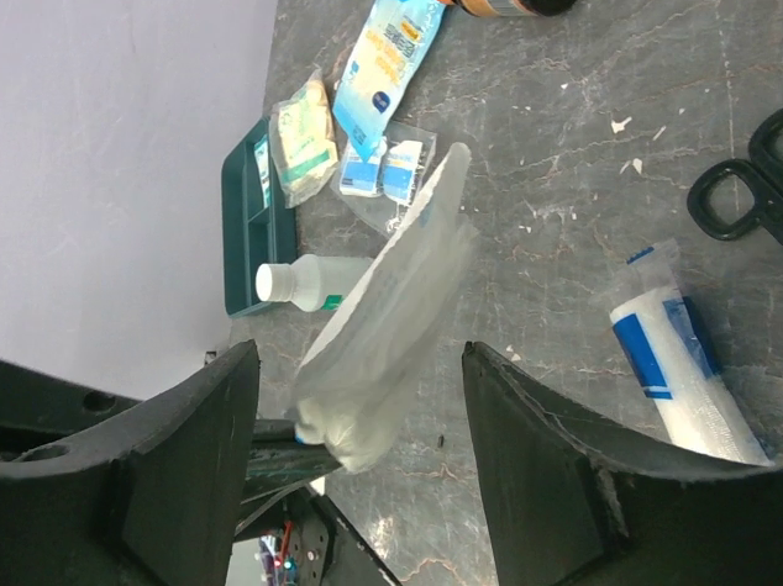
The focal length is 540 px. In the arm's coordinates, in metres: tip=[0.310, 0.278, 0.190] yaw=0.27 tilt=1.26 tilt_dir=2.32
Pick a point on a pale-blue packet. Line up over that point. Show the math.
Pale-blue packet: at (401, 25)
Going straight down, the gripper lands at: (391, 351)
Offset right in the image: about -0.174 m
Offset up in the image: about 0.254 m
Image right, in the arm's axes = (cos(yaw), sin(yaw)) = (cos(0.27), sin(0.27)) = (0.964, 0.267)
Image up, in the arm's axes = (-sin(yaw), cos(yaw)) = (-0.267, 0.964)
Move = offset right * image right + offset up * image up = -0.174 * (0.964, 0.267) + 0.254 * (-0.267, 0.964) = (-0.236, 0.198) m
New position = tip + move = (0.310, 0.278) + (-0.236, 0.198) = (0.074, 0.476) m
Length of the move = sqrt((-0.236)^2 + 0.198^2) = 0.308 m
Lined up before the move (within 0.02 m)? 0.308 >= 0.02, so no
